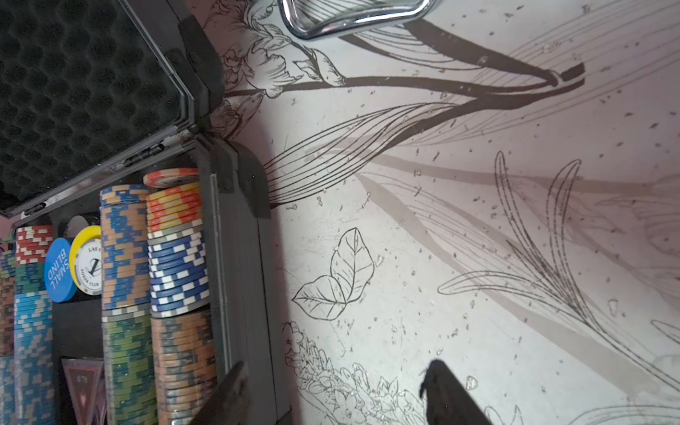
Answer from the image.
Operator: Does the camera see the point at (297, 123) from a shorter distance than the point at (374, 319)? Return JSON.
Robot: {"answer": false}
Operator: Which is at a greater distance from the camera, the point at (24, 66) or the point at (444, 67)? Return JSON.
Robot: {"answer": "point at (24, 66)"}
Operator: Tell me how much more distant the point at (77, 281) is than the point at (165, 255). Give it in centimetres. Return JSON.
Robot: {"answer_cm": 6.9}
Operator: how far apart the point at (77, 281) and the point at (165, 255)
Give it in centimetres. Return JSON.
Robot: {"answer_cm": 12.9}
